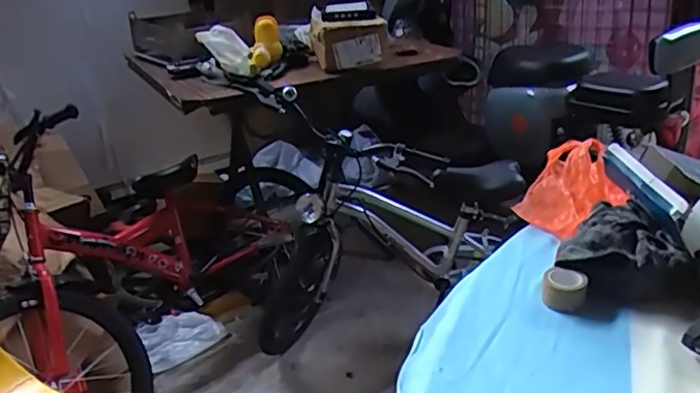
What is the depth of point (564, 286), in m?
0.51
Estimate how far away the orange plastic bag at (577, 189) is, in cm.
66.5
